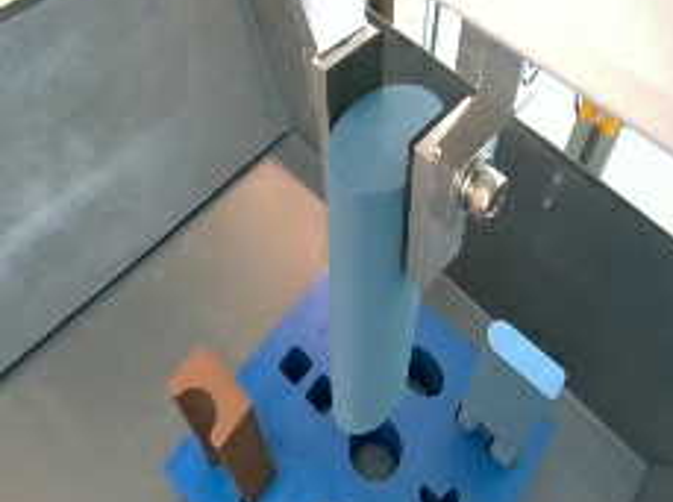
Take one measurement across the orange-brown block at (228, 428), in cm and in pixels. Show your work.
Actual size ≈ 10.1 cm
Endpoints: (188, 361), (264, 487)
Apparent size = √((264 - 188)² + (487 - 361)²) = 147 px
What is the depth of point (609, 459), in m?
0.426
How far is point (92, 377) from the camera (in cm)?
44.4
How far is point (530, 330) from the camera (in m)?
0.459
